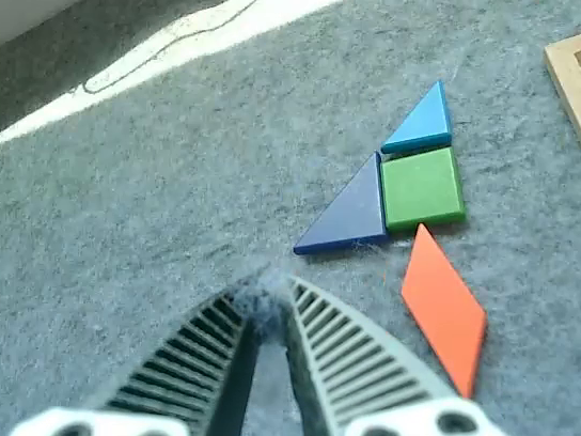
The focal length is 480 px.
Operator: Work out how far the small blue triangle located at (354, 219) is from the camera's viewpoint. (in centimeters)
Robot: 22.8 centimeters
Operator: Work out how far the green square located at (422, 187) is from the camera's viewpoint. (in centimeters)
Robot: 22.0 centimeters
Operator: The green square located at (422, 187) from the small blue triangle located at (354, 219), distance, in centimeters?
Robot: 3.5 centimeters
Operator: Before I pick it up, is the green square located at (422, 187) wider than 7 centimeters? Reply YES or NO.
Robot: NO
